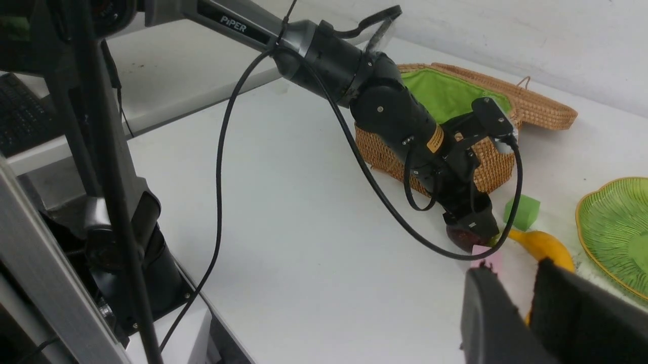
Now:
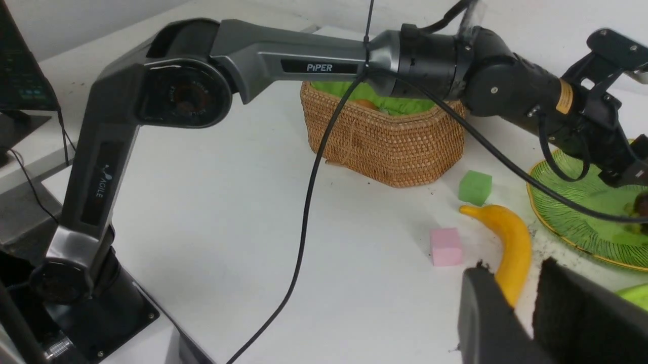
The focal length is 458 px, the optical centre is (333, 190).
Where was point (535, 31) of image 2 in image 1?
[598, 61]
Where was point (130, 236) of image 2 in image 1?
[174, 216]
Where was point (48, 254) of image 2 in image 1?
[100, 220]
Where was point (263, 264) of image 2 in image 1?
[299, 259]
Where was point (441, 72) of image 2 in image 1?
moved
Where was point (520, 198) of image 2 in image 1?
[567, 228]
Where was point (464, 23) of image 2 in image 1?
moved
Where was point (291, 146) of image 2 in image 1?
[337, 148]
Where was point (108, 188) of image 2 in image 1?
moved
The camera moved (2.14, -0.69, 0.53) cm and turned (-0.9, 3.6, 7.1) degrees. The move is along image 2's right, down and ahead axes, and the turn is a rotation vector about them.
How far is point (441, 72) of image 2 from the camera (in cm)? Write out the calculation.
Match in image 1: it moved, so can't triangulate
Depth by eye ~ 40.1 cm
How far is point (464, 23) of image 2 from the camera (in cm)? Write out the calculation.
Match in image 1: it moved, so can't triangulate
Depth by eye ~ 43.2 cm
